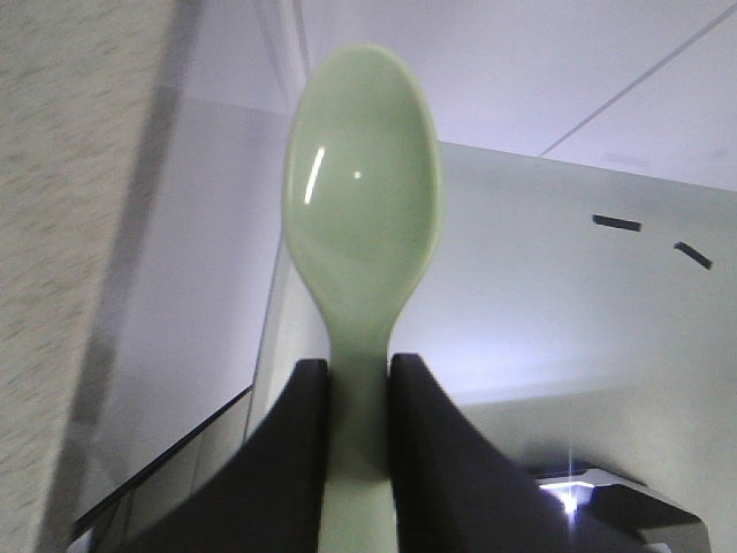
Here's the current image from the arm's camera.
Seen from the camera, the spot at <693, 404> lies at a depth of 116.2 cm.
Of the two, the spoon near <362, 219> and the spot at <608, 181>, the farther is the spot at <608, 181>.
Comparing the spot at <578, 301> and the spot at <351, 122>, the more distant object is the spot at <578, 301>.
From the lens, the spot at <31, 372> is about 25.1 cm away.
